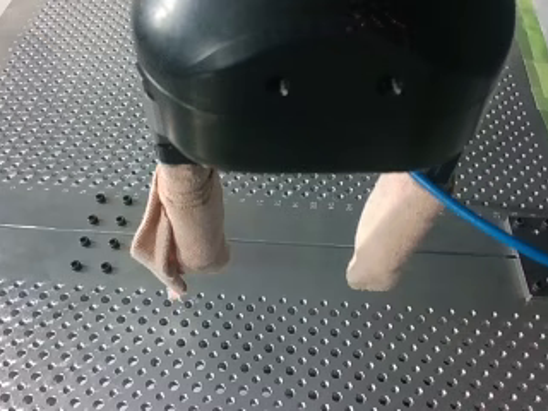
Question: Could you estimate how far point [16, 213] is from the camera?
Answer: 562 mm.

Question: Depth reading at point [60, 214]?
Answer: 563 mm.

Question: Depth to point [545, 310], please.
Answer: 500 mm.

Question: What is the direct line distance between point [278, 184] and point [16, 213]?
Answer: 289 mm.

